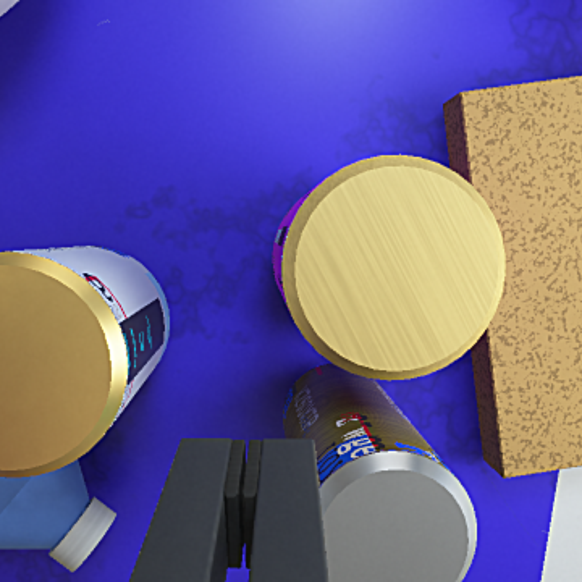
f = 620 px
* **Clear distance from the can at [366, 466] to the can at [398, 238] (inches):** 0.6
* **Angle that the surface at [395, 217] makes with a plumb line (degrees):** 90
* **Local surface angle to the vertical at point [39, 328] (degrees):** 90
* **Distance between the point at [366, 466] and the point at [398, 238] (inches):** 2.8
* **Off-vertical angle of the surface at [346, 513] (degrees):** 90
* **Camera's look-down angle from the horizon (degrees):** 84
